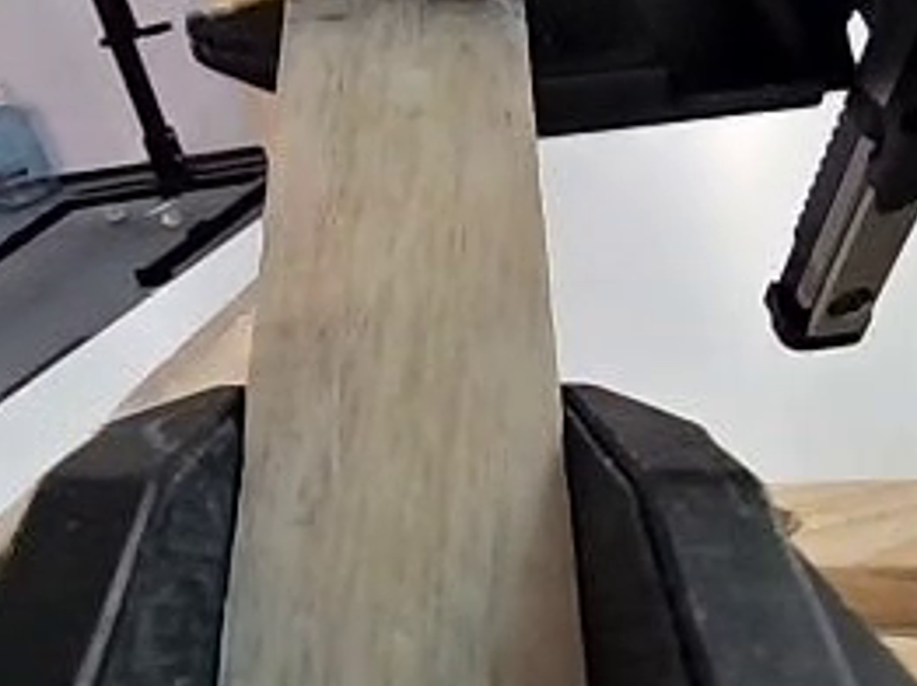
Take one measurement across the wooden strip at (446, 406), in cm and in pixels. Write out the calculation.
Real size ~ 2.7 cm
Edge pixels: (250, 406), (558, 406)
Size in the image = 558 - 250 = 308 px
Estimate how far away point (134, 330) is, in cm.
58.3
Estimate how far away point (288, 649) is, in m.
0.082
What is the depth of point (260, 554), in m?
0.086
